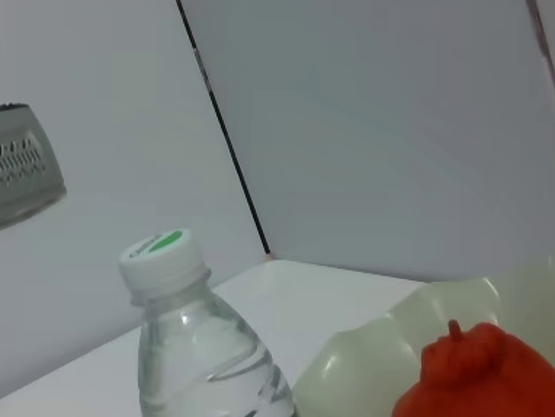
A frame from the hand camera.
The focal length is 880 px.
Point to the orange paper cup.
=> orange paper cup not found
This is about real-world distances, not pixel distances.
Measure pixel 12,231 to pixel 393,302, straight line. No need to be exact. Spell it out.
=> three hundred fifty-two millimetres
Where in the image can you see a bottle?
=> 218,403
Looking at this photo, is pixel 179,411 or pixel 93,407 farther from where the picture was taken?
=> pixel 93,407
